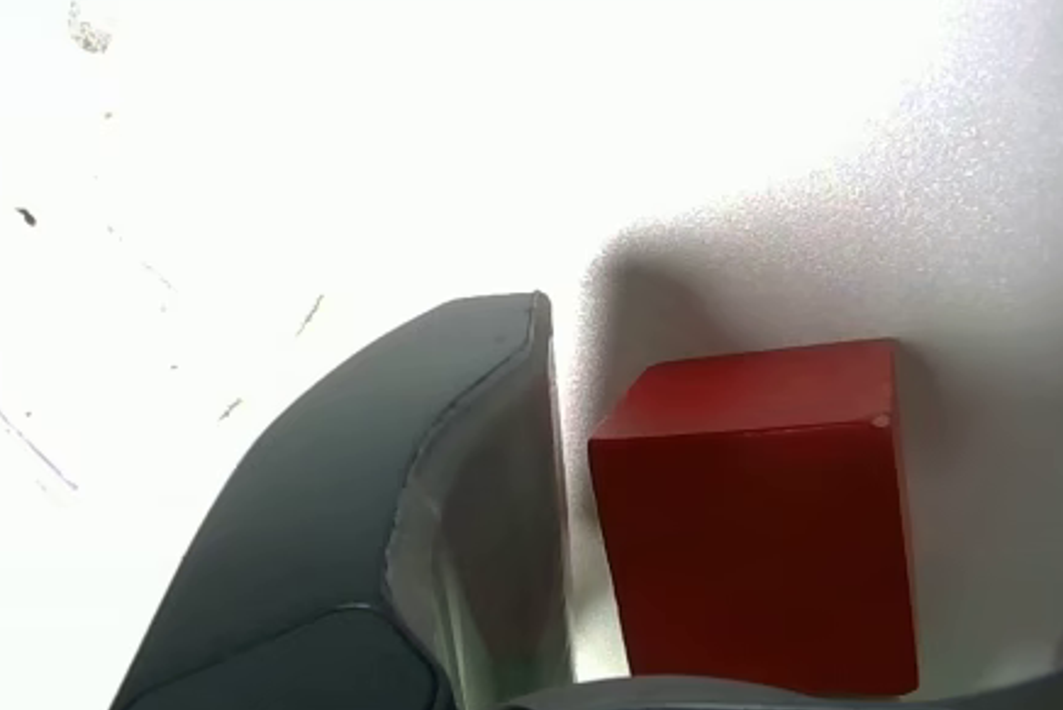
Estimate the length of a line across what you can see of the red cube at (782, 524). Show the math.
True size ≈ 3.9 cm
Edge pixels: (605, 538), (902, 516)
Size in the image = √((902 - 605)² + (538 - 516)²) = 298 px
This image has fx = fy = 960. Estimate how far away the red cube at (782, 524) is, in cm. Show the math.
Distance from the camera = focal length × true size / size in the image = 960 × 3.9 / 298 = 12.6 cm
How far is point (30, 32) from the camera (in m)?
0.186
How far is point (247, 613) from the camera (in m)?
0.075
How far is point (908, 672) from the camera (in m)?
0.126
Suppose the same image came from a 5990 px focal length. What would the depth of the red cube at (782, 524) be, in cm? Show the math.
Distance from the camera = focal length × true size / size in the image = 5990 × 3.9 / 298 = 78.4 cm
